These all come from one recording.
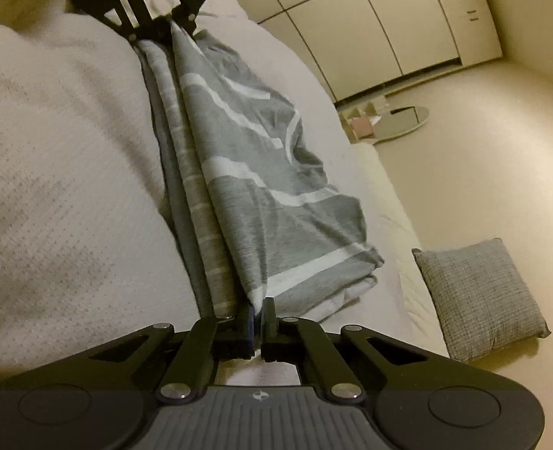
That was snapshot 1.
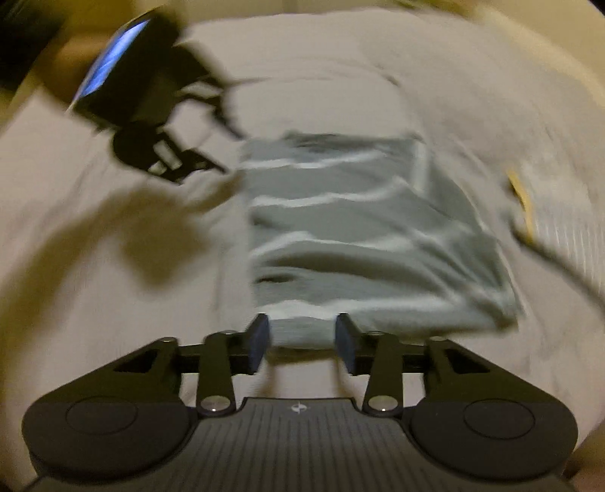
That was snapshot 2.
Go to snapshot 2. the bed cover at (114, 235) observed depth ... 25.3 cm
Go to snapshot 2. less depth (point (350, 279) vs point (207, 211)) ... point (350, 279)
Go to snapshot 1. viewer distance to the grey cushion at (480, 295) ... 62.8 cm
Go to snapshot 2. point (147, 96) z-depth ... 18.2 cm
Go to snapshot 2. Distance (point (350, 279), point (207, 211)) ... 16.1 cm
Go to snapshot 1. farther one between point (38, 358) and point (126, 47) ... point (126, 47)
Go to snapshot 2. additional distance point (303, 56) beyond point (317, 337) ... 30.0 cm
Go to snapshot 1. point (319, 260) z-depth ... 24.1 cm
